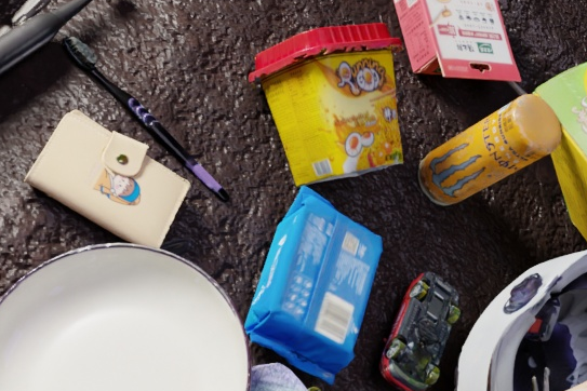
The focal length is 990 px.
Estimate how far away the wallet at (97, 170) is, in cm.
78.8
